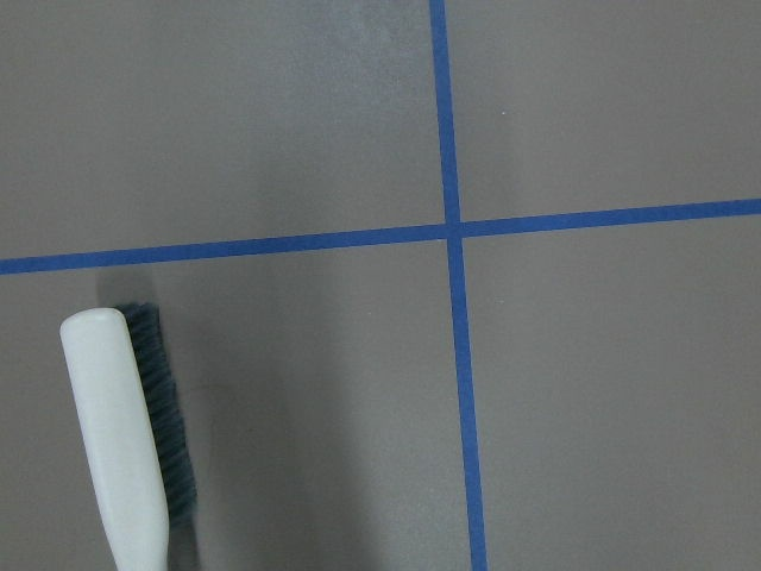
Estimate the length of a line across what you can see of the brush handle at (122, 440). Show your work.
True size ≈ 3.6 cm
Opposite edges: (86, 449), (151, 434)
Size in the image = √((151 − 86)² + (449 − 434)²) = 67 px
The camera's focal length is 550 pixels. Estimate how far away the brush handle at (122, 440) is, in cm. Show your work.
Distance from the camera = focal length × true size / size in the image = 550 × 3.6 / 67 = 29.6 cm
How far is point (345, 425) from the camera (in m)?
0.360
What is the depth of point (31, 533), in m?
0.366
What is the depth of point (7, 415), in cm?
36.6
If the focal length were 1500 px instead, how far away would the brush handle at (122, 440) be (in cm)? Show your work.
Distance from the camera = focal length × true size / size in the image = 1500 × 3.6 / 67 = 80.6 cm
